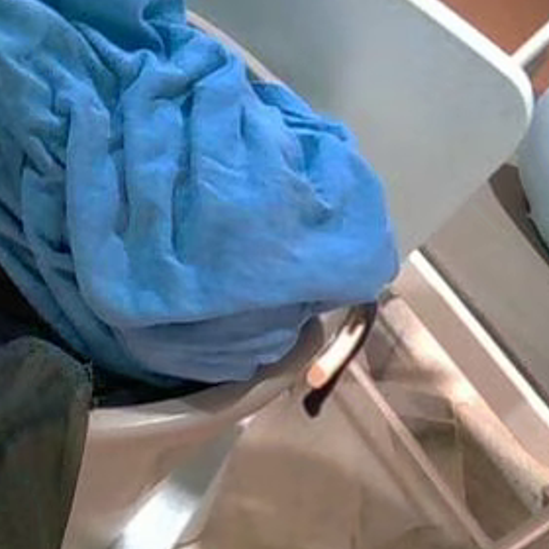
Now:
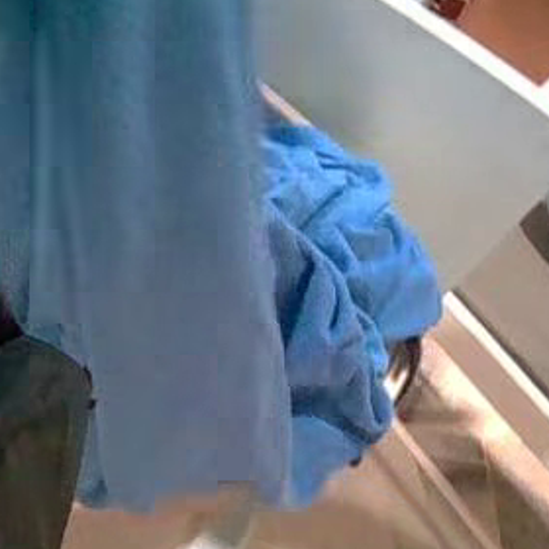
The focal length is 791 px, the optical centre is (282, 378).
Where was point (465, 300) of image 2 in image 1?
[431, 259]
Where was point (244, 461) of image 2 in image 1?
moved
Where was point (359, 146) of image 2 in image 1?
[327, 106]
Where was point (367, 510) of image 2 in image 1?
[336, 465]
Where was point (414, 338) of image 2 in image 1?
[372, 294]
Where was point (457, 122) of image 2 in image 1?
[426, 84]
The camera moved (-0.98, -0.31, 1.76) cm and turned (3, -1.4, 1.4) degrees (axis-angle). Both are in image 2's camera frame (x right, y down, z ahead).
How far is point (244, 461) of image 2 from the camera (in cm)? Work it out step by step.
Match in image 1: it moved, so can't triangulate
Estimated depth ≈ 26.6 cm
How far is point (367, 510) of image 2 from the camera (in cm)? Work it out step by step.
Match in image 1: (336, 465)
Lens distortion: small
Without the rotation = (336, 465) rotated by (-3, 1.4, -1.4) degrees = (359, 506)
Parallax in x = 359 - 367 = -8 px, too small to triangulate
Estimated depth ≈ 108.5 cm
